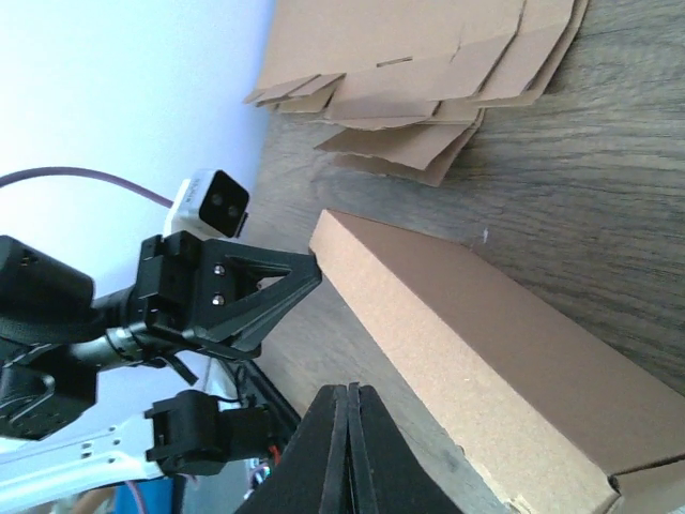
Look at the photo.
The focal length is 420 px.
**Question:** Which one is more distant from the lens: the point at column 591, row 358 or the point at column 445, row 192? Format: JSON
**Answer:** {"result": "point at column 445, row 192"}

**Question:** Estimate the camera's range to the point at column 661, row 120. Use centimeters. Format: JSON
**Answer:** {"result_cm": 22.8}

**Question:** Distance between the point at column 39, row 206 and the point at column 434, row 89 please
Use centimeters. Format: JSON
**Answer:** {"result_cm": 60.9}

**Question:** Which is more close to camera, the point at column 434, row 89 or the point at column 551, row 480? Format: JSON
**Answer:** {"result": "point at column 551, row 480"}

**Question:** How much distance lies between the point at column 445, row 192 and the point at column 591, row 358, point to point, in centimeters? Format: JSON
**Answer:** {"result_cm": 19.1}

**Question:** How much distance lies between the point at column 652, row 252 and the point at column 661, row 120, point to point, in centimeters? Format: JSON
**Answer:** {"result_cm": 7.3}

**Question:** Given the point at column 652, row 252 and the point at column 39, row 206, return the one farther from the camera. Format: JSON
**Answer:** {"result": "point at column 39, row 206"}

